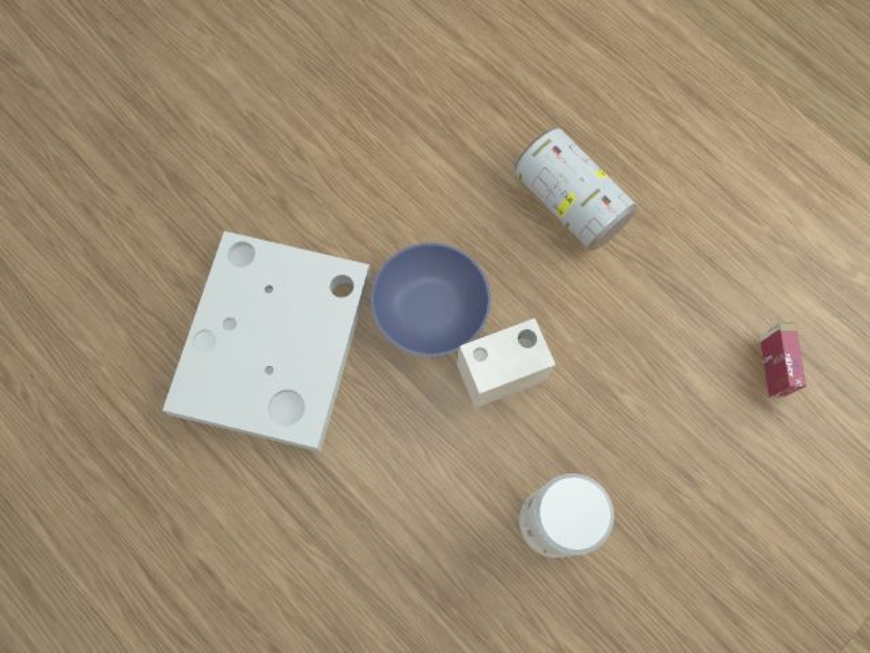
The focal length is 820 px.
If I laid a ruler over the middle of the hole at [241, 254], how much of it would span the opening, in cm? 3
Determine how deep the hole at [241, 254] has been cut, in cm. 1
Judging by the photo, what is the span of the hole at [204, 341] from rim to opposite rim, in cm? 2
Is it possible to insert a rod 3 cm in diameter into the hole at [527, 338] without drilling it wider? No.
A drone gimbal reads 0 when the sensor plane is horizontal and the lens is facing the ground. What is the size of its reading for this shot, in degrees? 17
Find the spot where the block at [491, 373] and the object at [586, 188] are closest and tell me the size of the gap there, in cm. 11
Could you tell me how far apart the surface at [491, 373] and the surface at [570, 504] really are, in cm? 15
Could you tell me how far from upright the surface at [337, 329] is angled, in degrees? 90
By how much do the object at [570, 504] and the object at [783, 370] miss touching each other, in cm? 22
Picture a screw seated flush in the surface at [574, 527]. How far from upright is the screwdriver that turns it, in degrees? 0
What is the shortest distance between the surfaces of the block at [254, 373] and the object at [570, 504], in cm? 20
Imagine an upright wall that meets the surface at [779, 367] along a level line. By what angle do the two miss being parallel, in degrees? 1
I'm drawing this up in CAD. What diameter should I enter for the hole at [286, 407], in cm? 4
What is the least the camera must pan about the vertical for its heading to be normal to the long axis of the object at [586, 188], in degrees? 50
